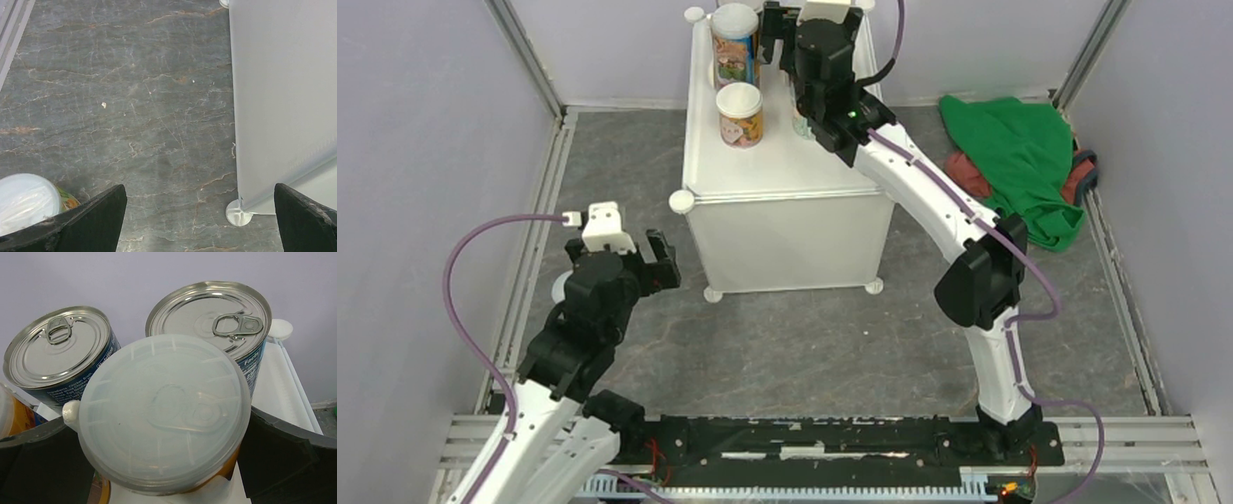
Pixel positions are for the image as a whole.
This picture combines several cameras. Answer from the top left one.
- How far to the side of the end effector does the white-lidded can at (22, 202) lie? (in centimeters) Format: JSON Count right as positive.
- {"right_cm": -17.0}
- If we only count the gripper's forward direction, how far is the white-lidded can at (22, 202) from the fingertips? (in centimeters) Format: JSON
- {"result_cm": 4.0}
